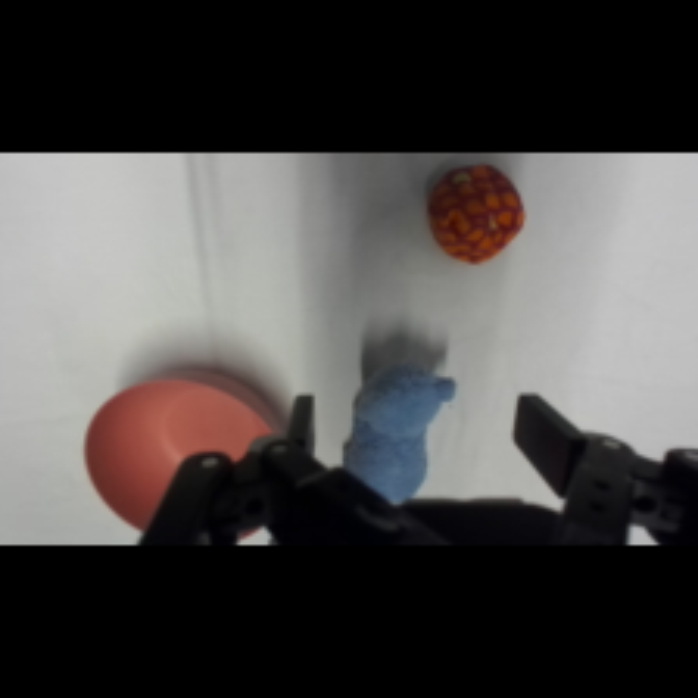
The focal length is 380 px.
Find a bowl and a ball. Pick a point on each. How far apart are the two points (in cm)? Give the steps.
Bowl: at (163, 453), depth ≈ 37.8 cm
Ball: at (475, 213), depth ≈ 25.3 cm
Offset across the image ≈ 33.4 cm
Depth offset = 37.8 - 25.3 = 12.5 cm
Total distance = √(offset across the image² + depth offset²) = √(33.4² + 12.5²) = 35.7 cm
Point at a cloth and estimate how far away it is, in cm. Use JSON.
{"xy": [397, 428], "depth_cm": 29.3}
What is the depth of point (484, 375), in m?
0.348
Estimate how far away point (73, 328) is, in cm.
33.8
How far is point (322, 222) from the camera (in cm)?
30.2
